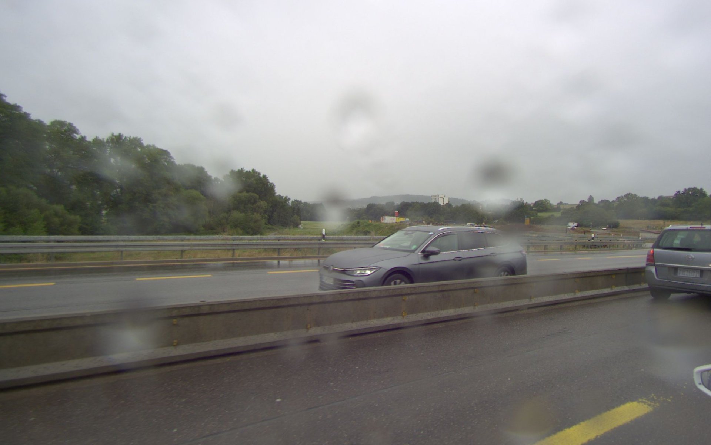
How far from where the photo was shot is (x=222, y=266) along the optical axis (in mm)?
14992

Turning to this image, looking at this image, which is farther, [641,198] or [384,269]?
[641,198]

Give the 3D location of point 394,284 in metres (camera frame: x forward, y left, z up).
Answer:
(5.31, -0.52, -0.83)

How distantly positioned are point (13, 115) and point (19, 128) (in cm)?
367

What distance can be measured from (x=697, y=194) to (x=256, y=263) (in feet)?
46.5

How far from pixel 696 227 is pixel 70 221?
97.4 m

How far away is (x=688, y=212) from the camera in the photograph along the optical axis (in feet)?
22.2

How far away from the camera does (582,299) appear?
298 inches

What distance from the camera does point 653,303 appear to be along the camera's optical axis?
23.6 feet

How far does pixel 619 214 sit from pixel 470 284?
4.22m

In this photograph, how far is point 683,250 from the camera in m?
6.82

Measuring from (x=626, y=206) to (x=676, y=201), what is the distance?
2.75 feet

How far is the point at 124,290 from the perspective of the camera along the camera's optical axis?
1321 cm

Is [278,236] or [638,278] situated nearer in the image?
[638,278]

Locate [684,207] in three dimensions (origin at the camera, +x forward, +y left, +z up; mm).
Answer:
(6815, -6104, 312)

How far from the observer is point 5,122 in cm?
6452

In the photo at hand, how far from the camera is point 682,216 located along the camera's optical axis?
684cm

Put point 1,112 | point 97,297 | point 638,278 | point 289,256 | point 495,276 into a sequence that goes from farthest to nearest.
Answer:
point 1,112
point 289,256
point 97,297
point 638,278
point 495,276

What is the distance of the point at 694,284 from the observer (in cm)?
662

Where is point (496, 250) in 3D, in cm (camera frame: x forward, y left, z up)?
(786, -298, -53)

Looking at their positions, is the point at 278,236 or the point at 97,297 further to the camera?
the point at 278,236

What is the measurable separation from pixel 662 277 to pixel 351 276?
19.7 ft

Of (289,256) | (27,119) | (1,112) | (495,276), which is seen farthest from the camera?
(27,119)
